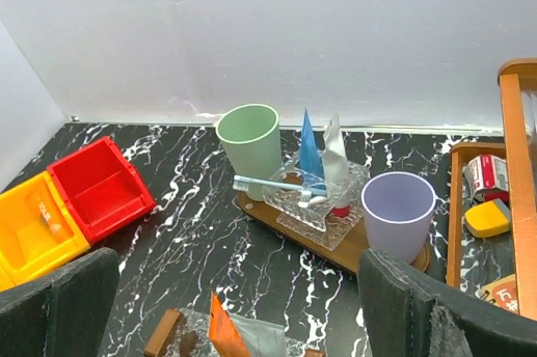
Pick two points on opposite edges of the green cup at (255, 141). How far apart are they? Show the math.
Actual size ≈ 7.7 cm
Edge pixels: (222, 144), (279, 140)
Size in pixels = √((279 − 222)² + (144 − 140)²) = 57 px
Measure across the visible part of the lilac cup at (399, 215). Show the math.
Actual size ≈ 7.5 cm
Edge pixels: (363, 204), (429, 224)
Size in pixels = √((429 − 363)² + (224 − 204)²) = 69 px
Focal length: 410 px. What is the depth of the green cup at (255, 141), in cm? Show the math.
Distance = focal length × actual size / size in pixels = 410 × 7.7 / 57 = 55.4 cm
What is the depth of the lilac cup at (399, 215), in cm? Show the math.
Distance = focal length × actual size / size in pixels = 410 × 7.5 / 69 = 44.6 cm
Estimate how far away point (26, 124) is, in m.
0.918
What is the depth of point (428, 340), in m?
0.092
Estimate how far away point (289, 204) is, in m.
0.518
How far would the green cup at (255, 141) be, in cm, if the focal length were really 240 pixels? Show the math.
Distance = focal length × actual size / size in pixels = 240 × 7.7 / 57 = 32.4 cm
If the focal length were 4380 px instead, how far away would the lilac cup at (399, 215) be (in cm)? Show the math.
Distance = focal length × actual size / size in pixels = 4380 × 7.5 / 69 = 476.1 cm
